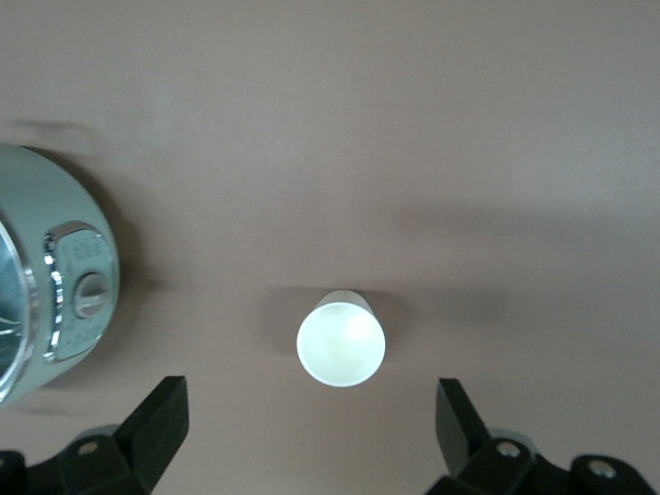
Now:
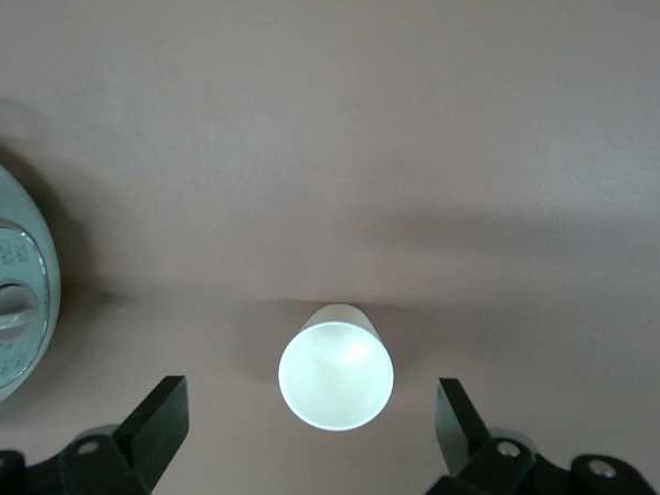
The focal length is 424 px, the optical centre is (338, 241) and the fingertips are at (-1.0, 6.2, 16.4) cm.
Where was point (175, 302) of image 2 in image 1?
[209, 288]
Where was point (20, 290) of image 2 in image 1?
[97, 277]
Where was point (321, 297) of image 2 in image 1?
[329, 284]
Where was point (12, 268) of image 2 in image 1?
[92, 260]
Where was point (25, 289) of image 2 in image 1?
[101, 276]
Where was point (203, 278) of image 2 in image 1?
[233, 269]
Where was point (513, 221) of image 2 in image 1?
[507, 214]
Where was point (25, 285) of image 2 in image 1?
[100, 273]
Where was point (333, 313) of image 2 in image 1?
[339, 297]
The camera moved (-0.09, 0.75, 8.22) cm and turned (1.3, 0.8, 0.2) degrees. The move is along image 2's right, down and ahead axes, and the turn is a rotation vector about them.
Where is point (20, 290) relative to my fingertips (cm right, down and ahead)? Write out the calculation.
In image 1: (97, 277)
Lens distortion: small
With the camera's turn undone = (97, 277) rotated by (-1.3, -0.8, -0.2) degrees = (89, 288)
Parallax in x = 89 - 20 = 69 px
Pixels from centre = 89 - 338 = -249 px
Depth = (focal length * move right - pixels from centre * move ahead) / parallax = (424 * (-0.09) - (-249) * 8.22) / 69 = (-38.16 - (-2046.78)) / 69 = 2008.62 / 69 = 29.1 cm
Right of the camera ~ -22.1 cm
Down from the camera ~ 3.4 cm
Offset = (right, down, depth) - fingertips = (-22.1, 3.4, 29.1) - (-1.0, 6.2, 16.4) = (-21.1, -2.8, 12.7) cm
Is that point where the fingertips would close? no
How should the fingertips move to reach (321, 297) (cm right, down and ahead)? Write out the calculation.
In image 1: (329, 284)
Lens distortion: small
With the camera's turn undone = (329, 284) rotated by (-1.3, -0.8, -0.2) degrees = (323, 294)
Parallax in y = 294 - 297 = -3 px, too small to triangulate
Depth ~ 36.3 cm
Right of the camera = (x - centre x) * depth / focal length = (321 - 338) * 36.3 / 424 = -1.5 cm
Down from the camera = (y - centre y) * depth / focal length = (297 - 241) * 36.3 / 424 = 4.8 cm
Offset = (right, down, depth) - fingertips = (-1.5, 4.8, 36.3) - (-1.0, 6.2, 16.4) = (-0.5, -1.4, 19.9) cm
Is that point where the fingertips would close? no
